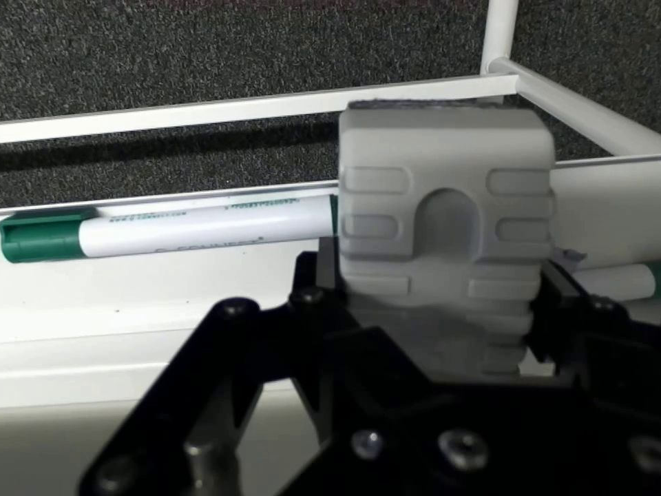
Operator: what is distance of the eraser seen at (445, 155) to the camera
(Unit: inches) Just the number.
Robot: 5.0
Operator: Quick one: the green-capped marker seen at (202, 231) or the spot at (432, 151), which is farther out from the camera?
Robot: green-capped marker seen at (202, 231)
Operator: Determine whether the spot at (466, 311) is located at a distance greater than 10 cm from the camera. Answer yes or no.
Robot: Yes.
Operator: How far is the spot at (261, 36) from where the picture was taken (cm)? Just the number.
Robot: 84.4
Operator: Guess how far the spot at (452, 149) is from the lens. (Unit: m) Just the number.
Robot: 0.127
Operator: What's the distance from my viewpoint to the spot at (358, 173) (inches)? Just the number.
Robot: 5.1
